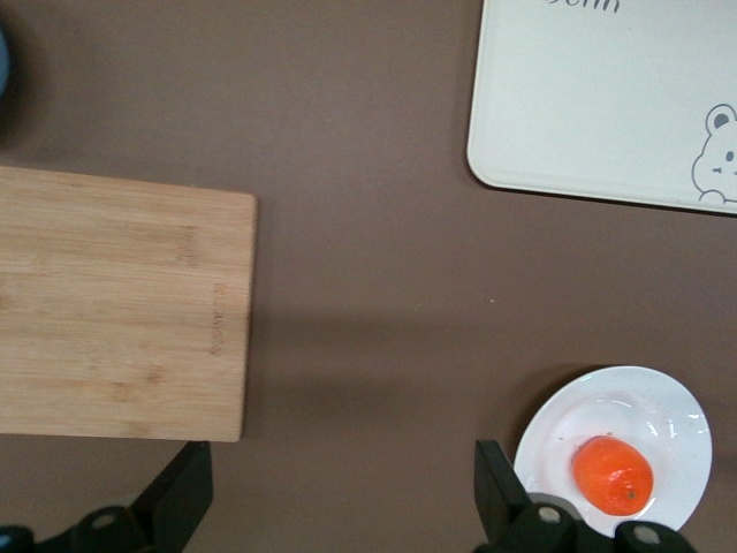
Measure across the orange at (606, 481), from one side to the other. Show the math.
True size: about 7.2 cm
Opposite edges: (588, 500), (637, 451)
Size in the image = sqrt((637 - 588)^2 + (500 - 451)^2) = 69 px
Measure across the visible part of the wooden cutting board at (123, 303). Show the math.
True size: about 23.5 cm
Opposite edges: (118, 435), (128, 181)
Size in the image = sqrt((128 - 118)^2 + (435 - 181)^2) = 254 px
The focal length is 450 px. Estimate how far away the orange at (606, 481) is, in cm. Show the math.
Depth = focal length * true size / size in the image = 450 * 7.2 / 69 = 47.0 cm
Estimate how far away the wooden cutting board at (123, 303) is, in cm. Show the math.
Depth = focal length * true size / size in the image = 450 * 23.5 / 254 = 41.6 cm
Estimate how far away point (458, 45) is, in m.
0.423
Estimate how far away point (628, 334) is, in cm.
48.3
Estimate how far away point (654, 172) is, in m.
0.459
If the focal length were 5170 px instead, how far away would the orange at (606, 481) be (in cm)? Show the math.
Depth = focal length * true size / size in the image = 5170 * 7.2 / 69 = 539.5 cm
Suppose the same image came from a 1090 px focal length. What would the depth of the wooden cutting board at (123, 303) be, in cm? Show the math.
Depth = focal length * true size / size in the image = 1090 * 23.5 / 254 = 100.8 cm
